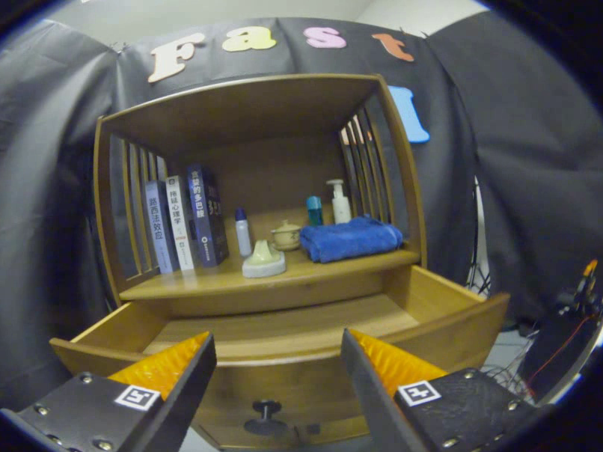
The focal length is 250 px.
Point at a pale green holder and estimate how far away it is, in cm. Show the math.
Position in the image: (264, 261)
Edge pixels: (245, 258), (285, 258)
Span in the image = 285 - 245 = 40 px
Physical span ~ 6.8 cm
Depth = focal length * physical span / span in the image = 250 * 6.8 / 40 = 42.5 cm
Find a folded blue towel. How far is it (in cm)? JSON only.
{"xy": [351, 238], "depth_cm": 41.9}
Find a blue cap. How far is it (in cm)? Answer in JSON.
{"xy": [241, 215], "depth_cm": 62.1}
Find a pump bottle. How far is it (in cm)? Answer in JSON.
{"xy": [339, 200], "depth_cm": 61.4}
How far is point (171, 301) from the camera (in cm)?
49.1
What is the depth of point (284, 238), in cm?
60.1
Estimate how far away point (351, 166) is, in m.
0.66
